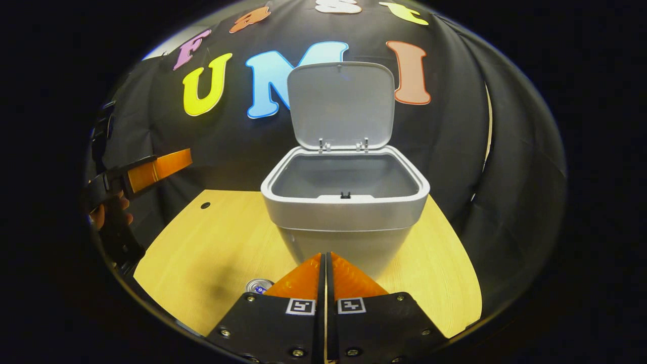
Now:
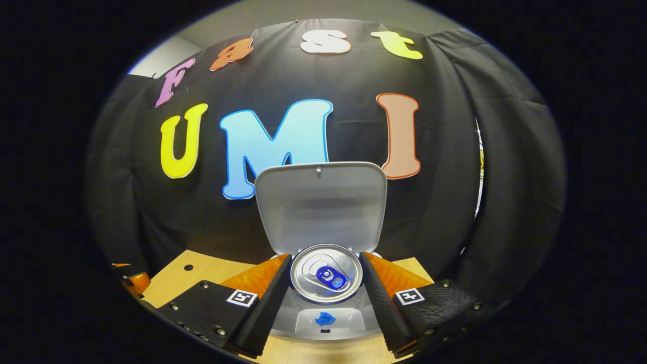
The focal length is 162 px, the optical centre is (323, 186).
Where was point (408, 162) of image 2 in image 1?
[419, 92]
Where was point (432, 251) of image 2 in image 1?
[444, 190]
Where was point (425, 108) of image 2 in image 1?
[432, 58]
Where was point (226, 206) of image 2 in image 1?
[249, 127]
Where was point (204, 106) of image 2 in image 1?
[229, 55]
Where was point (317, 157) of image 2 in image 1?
hidden
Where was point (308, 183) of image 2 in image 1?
[330, 76]
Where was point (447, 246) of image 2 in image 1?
[458, 187]
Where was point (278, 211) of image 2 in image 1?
[305, 100]
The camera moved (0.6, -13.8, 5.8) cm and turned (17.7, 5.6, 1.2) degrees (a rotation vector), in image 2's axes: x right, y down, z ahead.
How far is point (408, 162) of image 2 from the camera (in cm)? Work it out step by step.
Same point in image 1: (419, 92)
Lens distortion: too large to triangulate
Estimated depth ≈ 45.5 cm
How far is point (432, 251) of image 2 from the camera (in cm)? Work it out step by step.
Same point in image 1: (444, 190)
Lens distortion: too large to triangulate
Estimated depth ≈ 52.4 cm
